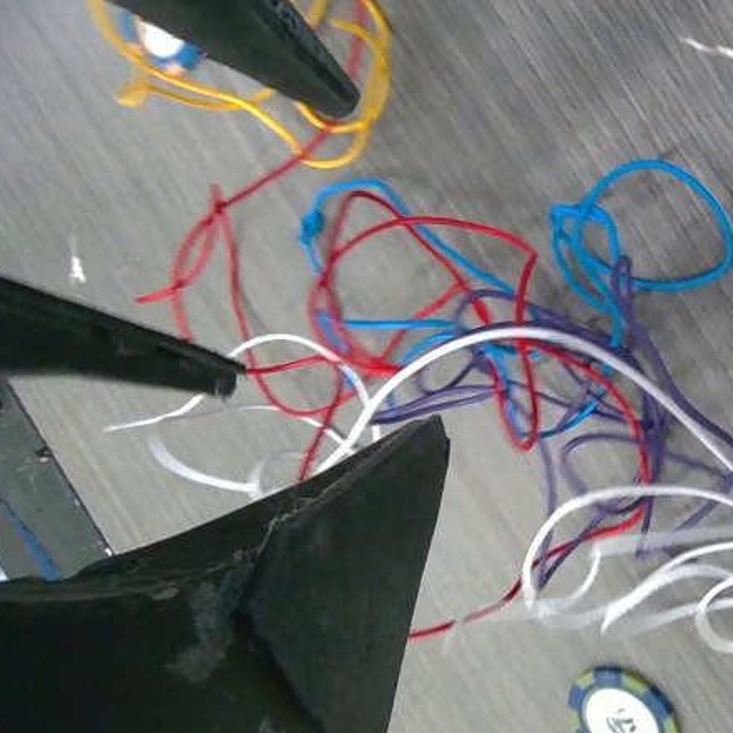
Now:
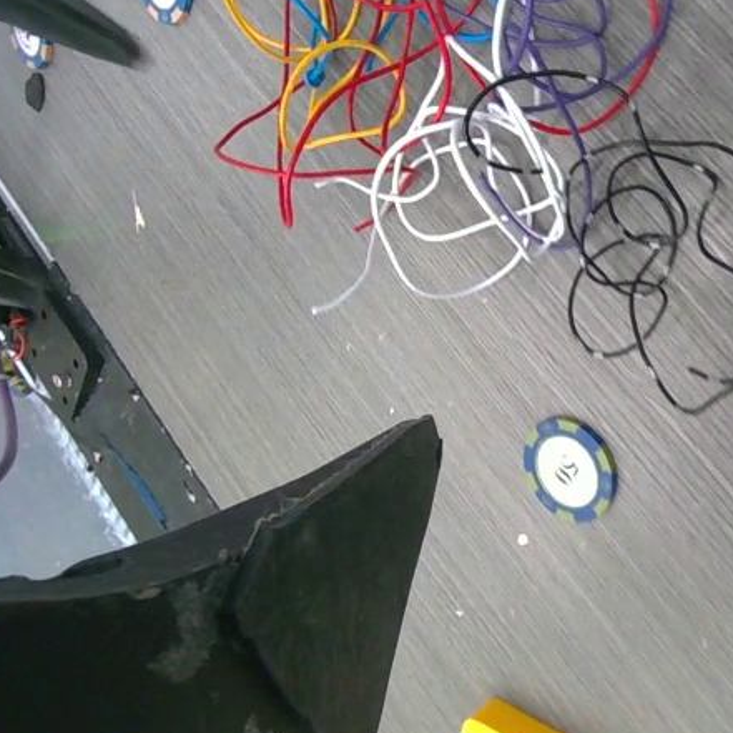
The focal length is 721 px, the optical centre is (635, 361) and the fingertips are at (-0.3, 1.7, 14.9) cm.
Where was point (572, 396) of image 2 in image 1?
[646, 657]
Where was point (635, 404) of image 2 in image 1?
[721, 687]
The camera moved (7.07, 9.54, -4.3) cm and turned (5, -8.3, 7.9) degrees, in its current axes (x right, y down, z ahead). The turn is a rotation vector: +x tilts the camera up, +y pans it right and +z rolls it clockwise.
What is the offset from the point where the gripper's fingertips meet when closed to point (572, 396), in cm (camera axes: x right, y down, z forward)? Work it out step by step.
In image 1: (646, 657)
Lens distortion: small
Corrected for the turn = (646, 657) rotated by (-5, 8.3, -7.9) degrees = (802, 727)
Parallax in y = 727 − 396 = 331 px
Pixels from centre = 727 − 361 = 366 px
Depth = (focal length × move down − pixels from centre × move ahead) / parallax = (721 × 9.54 − 366 × (-4.3)) / 331 = (6878.34 − (-1573.8)) / 331 = 8452.14 / 331 = 25.5 cm
Right of the camera = (x − centre x) × depth / focal length = (572 − 635) × 25.5 / 721 = -2.2 cm
Down from the camera = (y − centre y) × depth / focal length = (396 − 361) × 25.5 / 721 = 1.2 cm
From the fingertips = (right, down, depth) − fingertips = (-2.2, 1.2, 25.5) − (-0.3, 1.7, 14.9) = (-1.9, -0.5, 10.6) cm
Is that point where the fingertips would close? no
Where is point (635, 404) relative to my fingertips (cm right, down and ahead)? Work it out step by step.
In image 1: (721, 687)
Lens distortion: small
Corrected for the turn = (721, 687) rotated by (-5, 8.3, -7.9) degrees = (889, 755)
Parallax in y = 755 − 404 = 351 px
Pixels from centre = 755 − 361 = 394 px
Depth = (focal length × move down − pixels from centre × move ahead) / parallax = (721 × 9.54 − 394 × (-4.3)) / 351 = (6878.34 − (-1694.2)) / 351 = 8572.54 / 351 = 24.4 cm
Right of the camera = (x − centre x) × depth / focal length = (635 − 635) × 24.4 / 721 = 0.0 cm
Down from the camera = (y − centre y) × depth / focal length = (404 − 361) × 24.4 / 721 = 1.5 cm
From the fingertips = (right, down, depth) − fingertips = (0.0, 1.5, 24.4) − (-0.3, 1.7, 14.9) = (0.3, -0.2, 9.5) cm
Is that point where the fingertips would close? no
